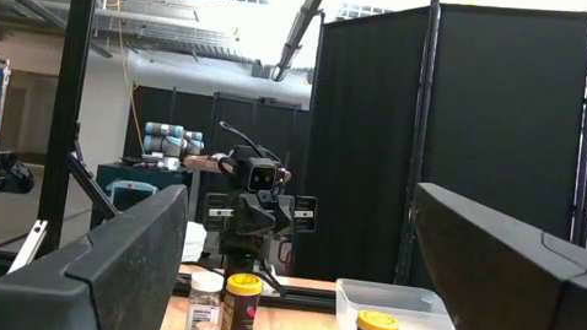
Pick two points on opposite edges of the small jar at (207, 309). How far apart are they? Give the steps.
True size ≈ 4.1 cm
Endpoints: (189, 308), (219, 311)
Size in the image = √((219 − 189)² + (311 − 308)²) = 30 px
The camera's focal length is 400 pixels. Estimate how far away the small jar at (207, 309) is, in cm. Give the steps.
Depth = focal length × true size ÷ size in the image = 400 × 4.1 ÷ 30 = 54.7 cm
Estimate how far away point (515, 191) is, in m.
1.344
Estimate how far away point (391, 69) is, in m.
1.530
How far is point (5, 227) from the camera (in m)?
3.578
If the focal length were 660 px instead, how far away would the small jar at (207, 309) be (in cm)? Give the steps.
Depth = focal length × true size ÷ size in the image = 660 × 4.1 ÷ 30 = 90.2 cm
